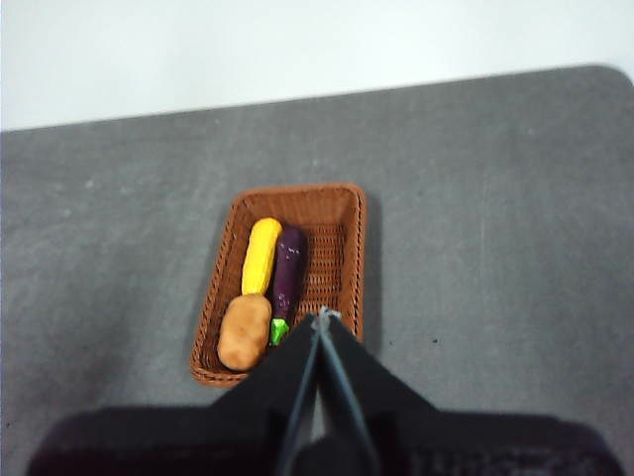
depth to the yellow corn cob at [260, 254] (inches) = 23
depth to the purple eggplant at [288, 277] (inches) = 22
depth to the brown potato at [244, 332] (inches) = 20
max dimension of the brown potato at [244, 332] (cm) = 9
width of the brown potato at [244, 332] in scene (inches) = 2
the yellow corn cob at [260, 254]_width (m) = 0.04
